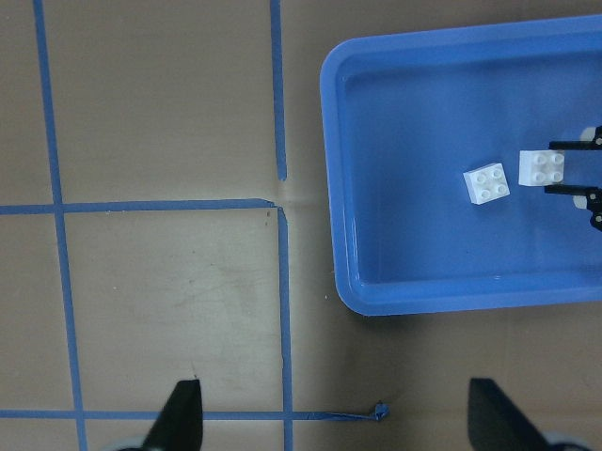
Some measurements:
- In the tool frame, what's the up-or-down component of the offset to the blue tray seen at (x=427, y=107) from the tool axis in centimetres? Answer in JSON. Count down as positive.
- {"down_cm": -14.8}
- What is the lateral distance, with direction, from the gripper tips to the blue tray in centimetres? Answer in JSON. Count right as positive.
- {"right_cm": 11.2}
